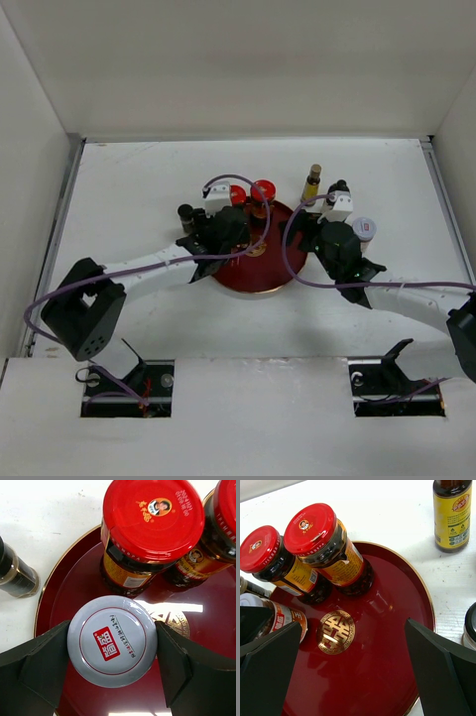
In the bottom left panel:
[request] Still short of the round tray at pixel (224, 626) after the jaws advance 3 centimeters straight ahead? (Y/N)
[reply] Y
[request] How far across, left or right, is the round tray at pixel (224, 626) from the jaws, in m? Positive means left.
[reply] -0.145
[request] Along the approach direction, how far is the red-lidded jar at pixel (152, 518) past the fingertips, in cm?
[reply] 3.5
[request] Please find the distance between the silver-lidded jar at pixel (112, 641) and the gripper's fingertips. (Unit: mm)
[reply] 24
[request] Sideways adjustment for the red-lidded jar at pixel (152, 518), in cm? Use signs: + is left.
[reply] -2.5
